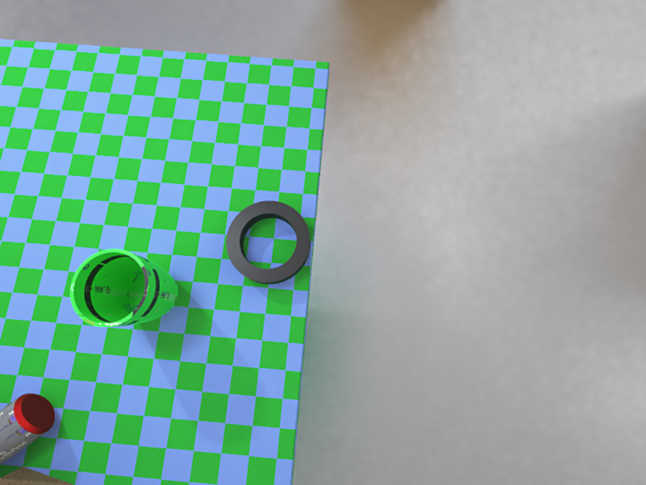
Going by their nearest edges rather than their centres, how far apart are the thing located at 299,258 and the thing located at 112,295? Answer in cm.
7.7 centimetres
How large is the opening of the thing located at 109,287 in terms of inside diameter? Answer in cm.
7.6 centimetres
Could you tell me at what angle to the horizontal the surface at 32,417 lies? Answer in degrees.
90 deg
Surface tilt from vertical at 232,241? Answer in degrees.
90 deg
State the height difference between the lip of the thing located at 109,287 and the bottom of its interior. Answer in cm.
9.5 centimetres
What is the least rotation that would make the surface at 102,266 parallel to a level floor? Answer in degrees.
88 deg
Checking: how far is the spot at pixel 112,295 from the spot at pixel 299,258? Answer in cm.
23.8 centimetres
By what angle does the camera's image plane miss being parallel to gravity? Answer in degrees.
78 deg
